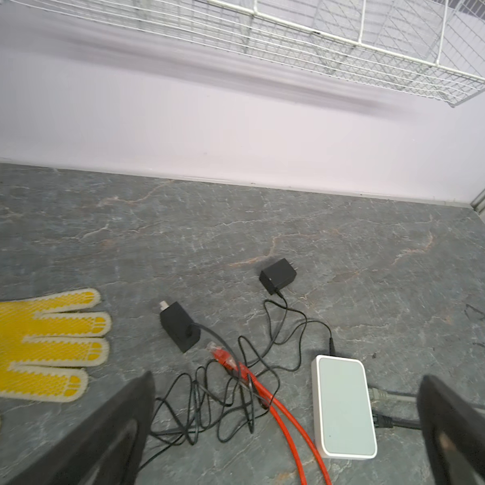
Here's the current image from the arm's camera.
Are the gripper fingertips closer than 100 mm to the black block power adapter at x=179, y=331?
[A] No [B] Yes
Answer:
A
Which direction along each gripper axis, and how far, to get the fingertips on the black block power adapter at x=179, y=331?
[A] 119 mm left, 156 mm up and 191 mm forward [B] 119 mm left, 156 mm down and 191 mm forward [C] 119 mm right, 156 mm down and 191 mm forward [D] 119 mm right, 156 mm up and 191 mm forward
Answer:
B
